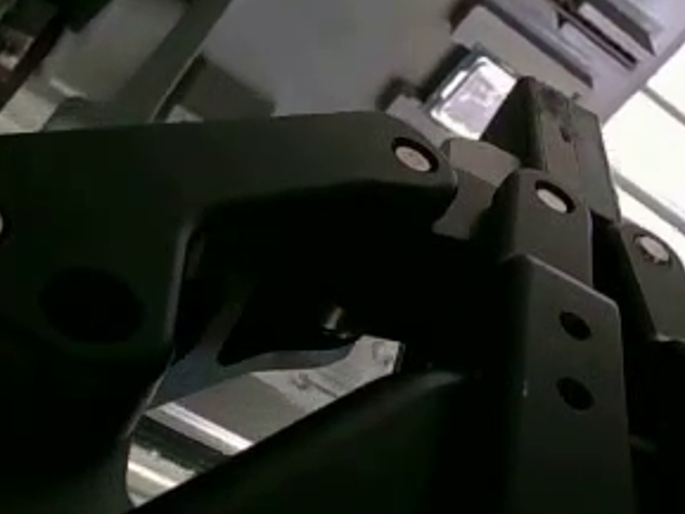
Which of pixel 439,221 and pixel 361,437 is at the greater distance from the camera?
Answer:
Pixel 439,221
When you look at this picture and think about how far things are from the camera, which would you say is nearer, pixel 283,164 or pixel 351,508?
Answer:
Pixel 351,508
If I'm looking through this camera, how far away is pixel 553,278?
Answer:
9.7 centimetres
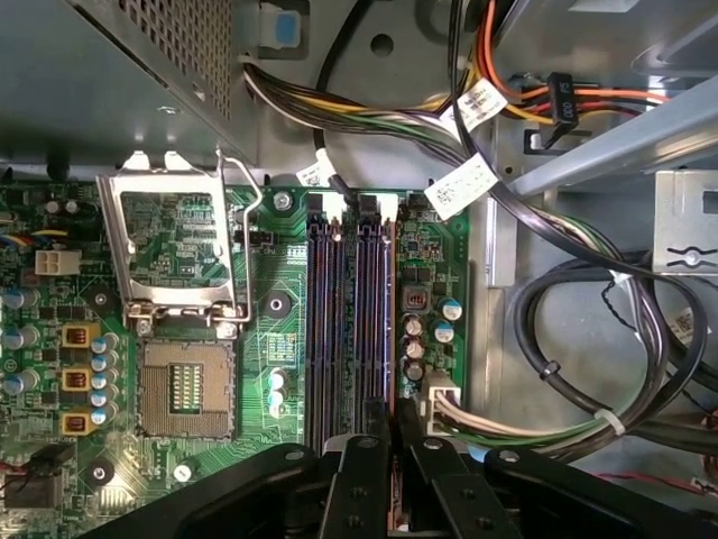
Which of pixel 583,414 and pixel 637,520 is at the greater distance from the camera?
Answer:
Pixel 583,414
When you look at this picture and think about how far things are from the camera, which would you say is nearer, pixel 193,118 or pixel 80,172?
Answer:
Pixel 193,118
If I'm looking through this camera, how far away is pixel 316,375?
Answer:
18.3 centimetres
